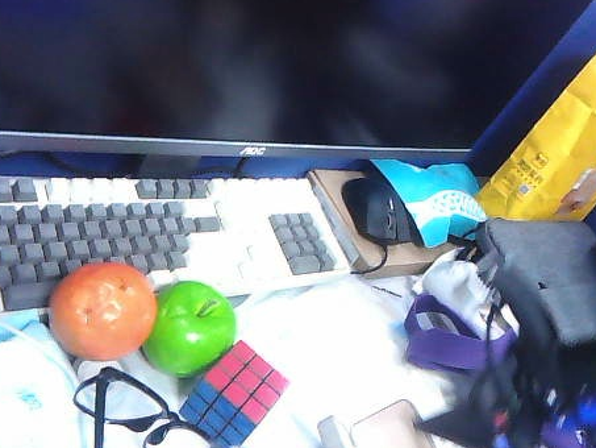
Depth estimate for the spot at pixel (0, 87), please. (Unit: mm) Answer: Roughly 348mm
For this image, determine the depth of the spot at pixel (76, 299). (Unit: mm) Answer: Roughly 431mm
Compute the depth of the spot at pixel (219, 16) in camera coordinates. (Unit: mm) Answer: Roughly 380mm
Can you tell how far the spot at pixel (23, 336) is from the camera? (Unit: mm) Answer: Roughly 436mm
